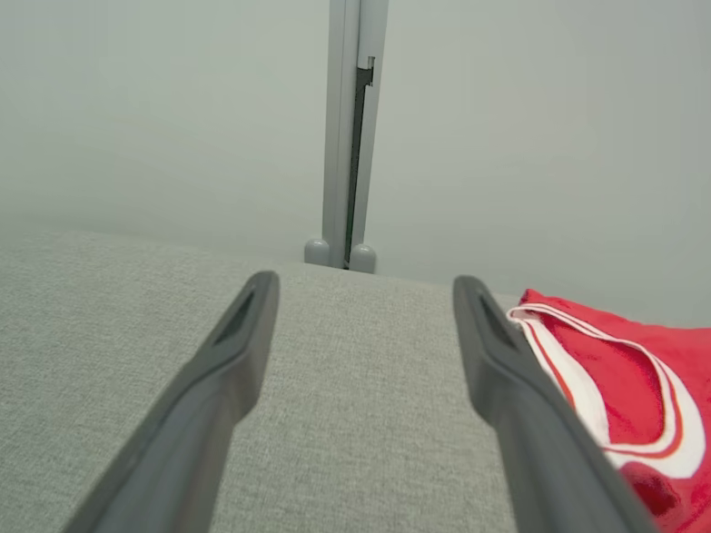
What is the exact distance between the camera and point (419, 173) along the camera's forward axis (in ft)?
1.917

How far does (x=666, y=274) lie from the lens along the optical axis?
1.911 ft

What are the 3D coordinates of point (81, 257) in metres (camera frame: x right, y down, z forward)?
(-0.216, -0.008, 0.352)

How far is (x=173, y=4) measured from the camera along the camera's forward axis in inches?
21.11

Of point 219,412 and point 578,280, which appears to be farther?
point 578,280

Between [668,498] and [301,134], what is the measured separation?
540mm

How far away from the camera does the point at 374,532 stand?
6.93 inches

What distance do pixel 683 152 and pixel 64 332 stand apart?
2.085 feet

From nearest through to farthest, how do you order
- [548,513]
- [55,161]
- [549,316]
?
1. [548,513]
2. [549,316]
3. [55,161]

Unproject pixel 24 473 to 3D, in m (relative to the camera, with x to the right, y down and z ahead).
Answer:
(-0.139, 0.087, 0.185)

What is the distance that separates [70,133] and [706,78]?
32.61 inches

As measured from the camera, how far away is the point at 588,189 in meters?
0.548

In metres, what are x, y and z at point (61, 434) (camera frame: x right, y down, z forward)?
(-0.134, 0.076, 0.202)

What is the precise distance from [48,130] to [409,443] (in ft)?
2.344

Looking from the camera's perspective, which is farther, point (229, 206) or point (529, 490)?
point (229, 206)

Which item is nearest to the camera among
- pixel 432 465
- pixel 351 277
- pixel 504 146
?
pixel 432 465

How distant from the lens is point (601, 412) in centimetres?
20.8

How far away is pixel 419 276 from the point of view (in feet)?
2.170

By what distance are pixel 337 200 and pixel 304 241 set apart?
0.281ft

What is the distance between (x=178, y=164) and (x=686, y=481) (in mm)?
654

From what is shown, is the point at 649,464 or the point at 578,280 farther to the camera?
the point at 578,280

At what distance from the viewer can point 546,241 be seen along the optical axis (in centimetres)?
59.4

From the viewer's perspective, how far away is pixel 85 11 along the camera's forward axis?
0.560m
